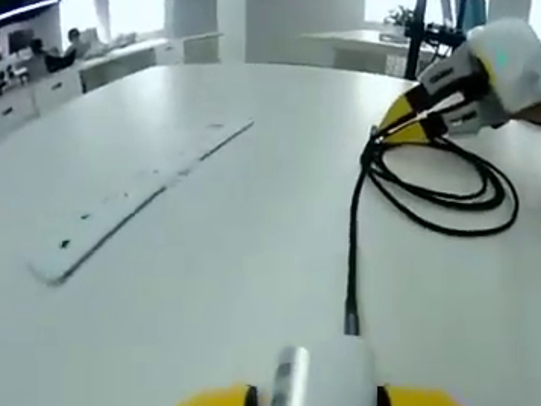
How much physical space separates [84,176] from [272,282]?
0.258 m

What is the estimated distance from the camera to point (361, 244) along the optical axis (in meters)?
0.202

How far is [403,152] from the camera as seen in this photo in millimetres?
321

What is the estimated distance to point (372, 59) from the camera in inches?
75.63

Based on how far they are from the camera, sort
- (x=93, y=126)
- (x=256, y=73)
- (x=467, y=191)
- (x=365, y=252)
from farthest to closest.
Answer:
(x=256, y=73), (x=93, y=126), (x=467, y=191), (x=365, y=252)

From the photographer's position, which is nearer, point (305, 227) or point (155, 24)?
point (305, 227)

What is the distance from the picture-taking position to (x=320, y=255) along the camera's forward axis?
7.73 inches

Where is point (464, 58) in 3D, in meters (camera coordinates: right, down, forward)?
(0.162, -0.132, 0.220)

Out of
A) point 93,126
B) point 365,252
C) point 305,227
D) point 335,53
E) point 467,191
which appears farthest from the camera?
point 335,53

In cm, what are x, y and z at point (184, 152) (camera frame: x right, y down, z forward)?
(-9.3, -5.6, 33.4)

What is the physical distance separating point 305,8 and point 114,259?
498.9 cm

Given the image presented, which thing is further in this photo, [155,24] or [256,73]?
[155,24]

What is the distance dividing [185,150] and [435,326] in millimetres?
290

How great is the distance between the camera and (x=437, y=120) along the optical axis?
0.841 ft

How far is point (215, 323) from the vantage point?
0.157 m

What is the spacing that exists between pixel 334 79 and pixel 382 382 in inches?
23.82

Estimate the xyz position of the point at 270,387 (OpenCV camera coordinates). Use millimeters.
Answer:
(-2, 81, 125)

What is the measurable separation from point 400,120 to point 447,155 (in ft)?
0.295

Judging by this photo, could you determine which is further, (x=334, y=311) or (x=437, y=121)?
(x=437, y=121)

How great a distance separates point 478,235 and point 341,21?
15.651 feet

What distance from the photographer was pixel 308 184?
267mm

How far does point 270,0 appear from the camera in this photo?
4277 mm

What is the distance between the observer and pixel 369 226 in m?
0.218
